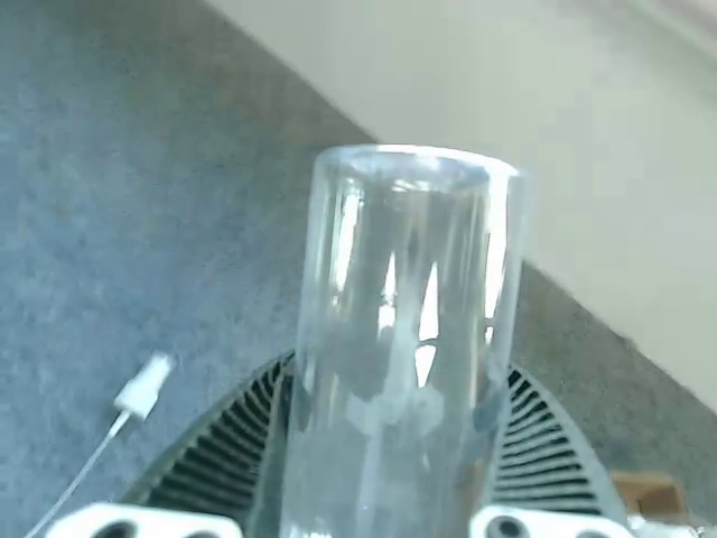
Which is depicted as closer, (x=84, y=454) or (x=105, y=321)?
(x=84, y=454)

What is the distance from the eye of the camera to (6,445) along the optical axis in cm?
31.0

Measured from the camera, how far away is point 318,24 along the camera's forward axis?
1.617 feet

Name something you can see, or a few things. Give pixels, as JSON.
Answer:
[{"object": "clear bottle", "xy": [397, 324]}]

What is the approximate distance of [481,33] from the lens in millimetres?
389

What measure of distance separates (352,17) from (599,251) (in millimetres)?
303

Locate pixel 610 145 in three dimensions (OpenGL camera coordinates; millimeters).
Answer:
(175, 92, -374)

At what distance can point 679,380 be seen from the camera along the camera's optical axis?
454mm

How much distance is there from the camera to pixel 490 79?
0.41 m

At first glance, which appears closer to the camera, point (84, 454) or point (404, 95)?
point (84, 454)

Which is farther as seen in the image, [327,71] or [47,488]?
[327,71]

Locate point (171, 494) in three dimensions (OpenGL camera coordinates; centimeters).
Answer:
(-3.4, -3.9, -8.8)

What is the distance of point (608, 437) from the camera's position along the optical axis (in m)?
0.41

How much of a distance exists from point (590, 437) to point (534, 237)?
17.7 centimetres

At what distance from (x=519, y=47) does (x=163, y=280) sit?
321 millimetres

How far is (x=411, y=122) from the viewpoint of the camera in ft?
1.59

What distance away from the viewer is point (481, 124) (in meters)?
0.44

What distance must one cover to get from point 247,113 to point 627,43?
0.34 metres
